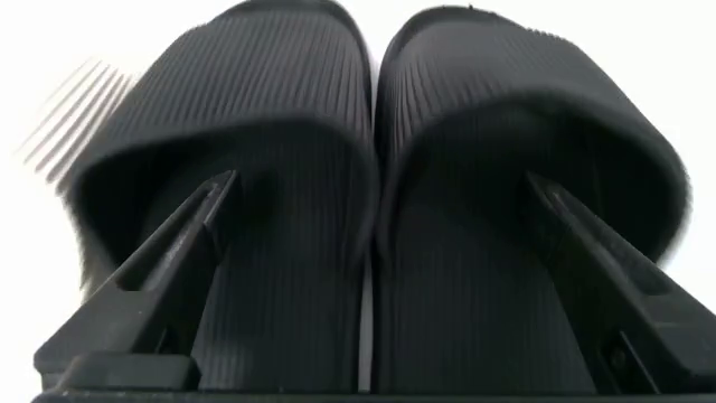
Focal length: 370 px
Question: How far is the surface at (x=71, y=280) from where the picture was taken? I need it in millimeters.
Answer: 154 millimeters

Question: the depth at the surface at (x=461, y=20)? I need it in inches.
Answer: 5.6 inches

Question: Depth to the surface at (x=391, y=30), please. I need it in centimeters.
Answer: 15.2 centimeters

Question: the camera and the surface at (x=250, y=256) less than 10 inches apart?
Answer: yes

